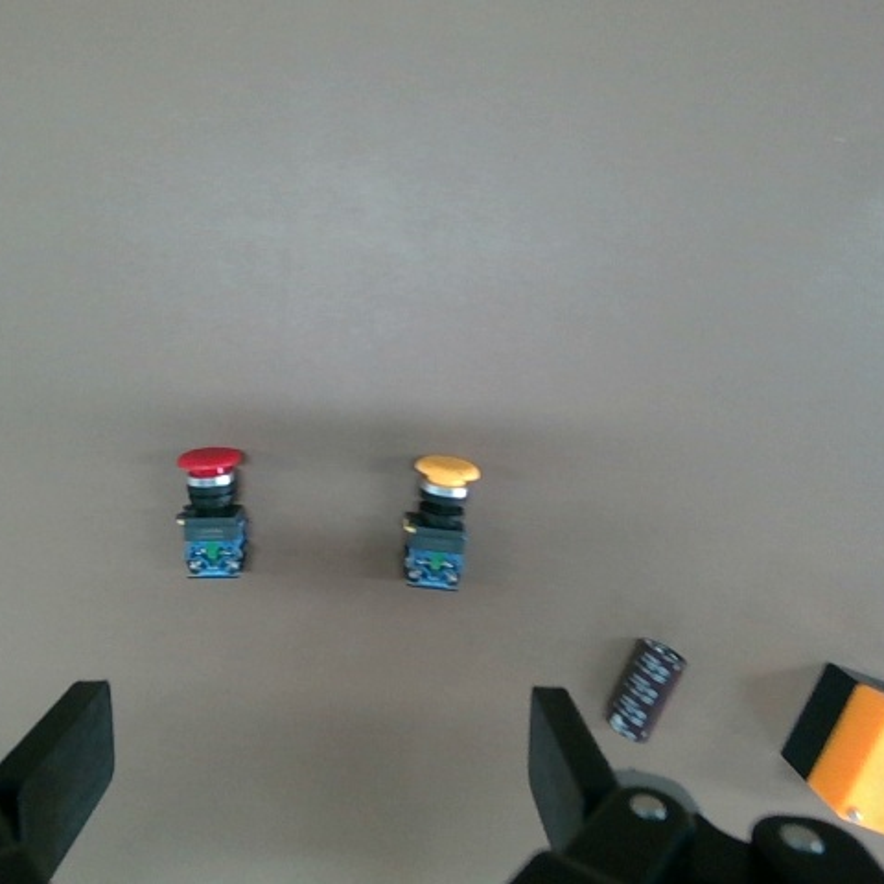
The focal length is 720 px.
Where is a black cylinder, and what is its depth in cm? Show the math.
Position in the image: (645, 687)
Endpoints: (620, 735), (666, 644)
Size in the image = √((666 - 620)² + (735 - 644)²) = 102 px
Actual size ≈ 6.7 cm
Distance = focal length · actual size / size in the image = 720 · 6.7 / 102 = 47.3 cm
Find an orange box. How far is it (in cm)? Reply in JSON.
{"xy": [881, 756], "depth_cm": 42.5}
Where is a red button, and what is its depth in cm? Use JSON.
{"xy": [214, 514], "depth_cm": 43.7}
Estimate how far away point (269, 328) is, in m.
0.442
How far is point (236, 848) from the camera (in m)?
0.506
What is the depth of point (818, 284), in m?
0.437
